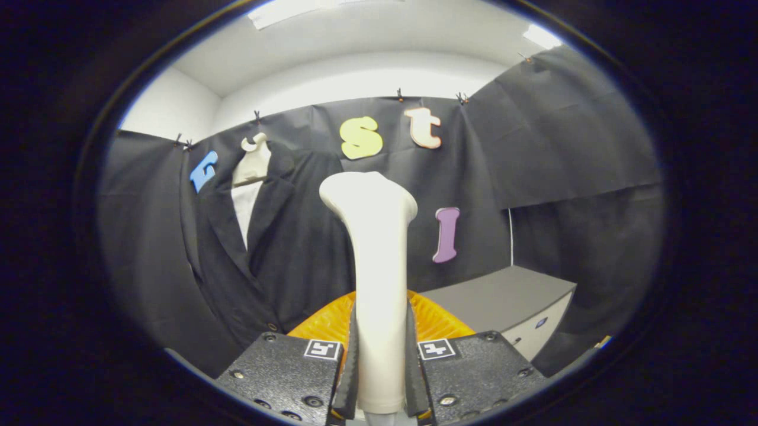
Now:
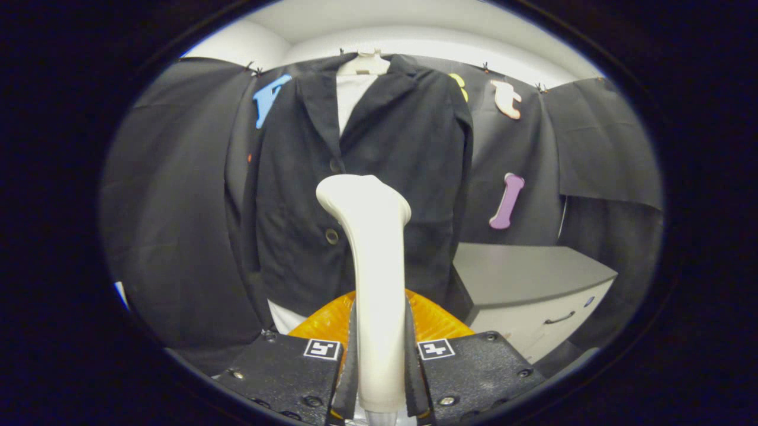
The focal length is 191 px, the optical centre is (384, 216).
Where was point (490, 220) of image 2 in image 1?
[433, 257]
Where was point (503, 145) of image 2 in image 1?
[429, 180]
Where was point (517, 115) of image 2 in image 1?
[438, 142]
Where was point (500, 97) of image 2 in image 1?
[416, 129]
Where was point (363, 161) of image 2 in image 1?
[271, 277]
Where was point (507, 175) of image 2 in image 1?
[438, 211]
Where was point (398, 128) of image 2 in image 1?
[286, 244]
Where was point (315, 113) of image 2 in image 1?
[224, 239]
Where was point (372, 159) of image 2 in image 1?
[276, 276]
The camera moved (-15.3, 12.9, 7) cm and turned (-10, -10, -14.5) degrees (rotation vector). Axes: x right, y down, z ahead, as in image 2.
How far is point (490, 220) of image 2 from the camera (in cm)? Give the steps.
Same point in image 1: (433, 257)
Lens distortion: too large to triangulate
Depth by eye ≈ 80.2 cm
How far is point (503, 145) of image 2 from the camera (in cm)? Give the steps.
Same point in image 1: (429, 180)
Lens distortion: too large to triangulate
Depth by eye ≈ 70.5 cm
